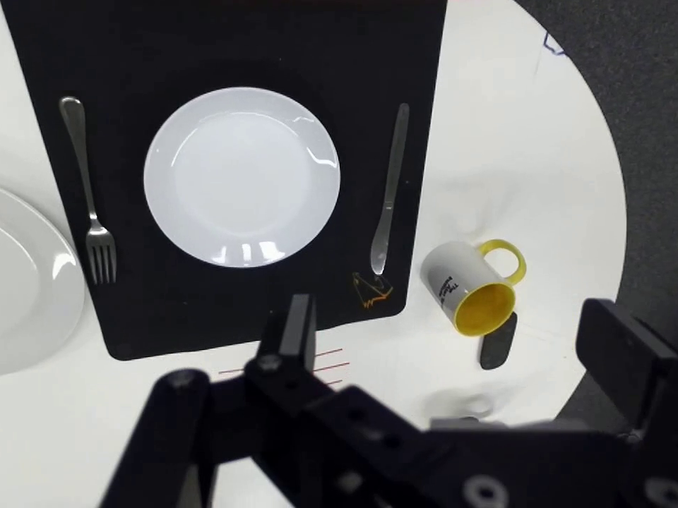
Q: Say which is more distant from the camera: the spot at pixel (540, 126) or the spot at pixel (46, 233).
A: the spot at pixel (540, 126)
Q: Work out which of the spot at pixel (257, 267) and the spot at pixel (251, 60) is closer to the camera.
A: the spot at pixel (251, 60)
Q: How far off is the spot at pixel (670, 212) from whoever took this picture? Round it.
A: 72 in
